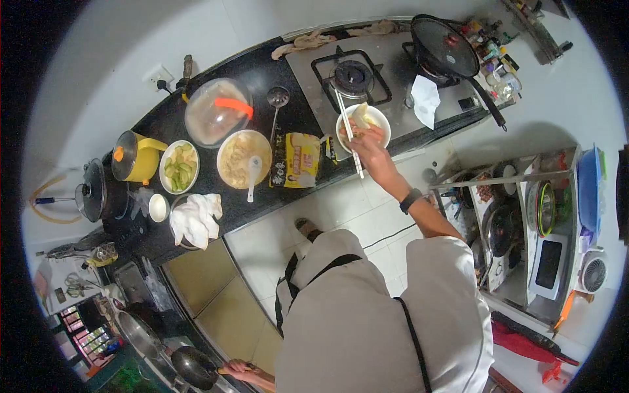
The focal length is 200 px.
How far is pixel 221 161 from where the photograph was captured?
1.721ft

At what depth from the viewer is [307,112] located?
1.868ft

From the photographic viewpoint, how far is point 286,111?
0.57 m

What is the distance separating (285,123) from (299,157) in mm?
122

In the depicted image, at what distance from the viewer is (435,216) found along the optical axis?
0.39 metres

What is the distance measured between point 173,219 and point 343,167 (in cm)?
53.4

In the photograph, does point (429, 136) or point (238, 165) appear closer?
point (238, 165)

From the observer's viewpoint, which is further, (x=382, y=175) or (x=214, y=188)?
(x=214, y=188)

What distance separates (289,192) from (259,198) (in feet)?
0.30

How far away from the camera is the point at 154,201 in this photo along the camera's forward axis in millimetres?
492

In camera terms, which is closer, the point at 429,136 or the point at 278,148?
the point at 278,148

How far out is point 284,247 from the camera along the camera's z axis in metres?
1.26

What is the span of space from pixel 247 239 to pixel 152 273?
72.7 centimetres

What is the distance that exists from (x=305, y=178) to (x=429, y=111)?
1.610 feet

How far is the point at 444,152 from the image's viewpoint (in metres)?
1.39

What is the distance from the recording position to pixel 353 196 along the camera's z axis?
137.2cm

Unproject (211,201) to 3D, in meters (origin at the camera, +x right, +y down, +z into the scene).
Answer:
(-0.348, 0.020, 0.539)

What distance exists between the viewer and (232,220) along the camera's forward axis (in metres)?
0.55

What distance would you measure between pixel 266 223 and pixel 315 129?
826mm

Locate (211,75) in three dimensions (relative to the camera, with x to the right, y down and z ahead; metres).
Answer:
(-0.393, -0.410, 0.515)

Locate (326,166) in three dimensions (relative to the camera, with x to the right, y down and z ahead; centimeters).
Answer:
(-0.1, -8.0, 57.0)
